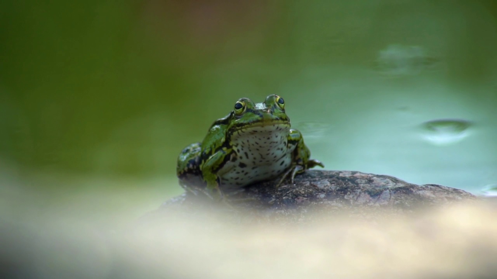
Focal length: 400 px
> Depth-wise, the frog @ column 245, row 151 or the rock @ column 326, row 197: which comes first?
the rock
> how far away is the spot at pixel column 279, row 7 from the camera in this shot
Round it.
21 cm
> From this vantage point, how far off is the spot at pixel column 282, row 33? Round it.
21 cm
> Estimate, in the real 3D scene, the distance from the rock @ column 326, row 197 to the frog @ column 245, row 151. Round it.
5 cm
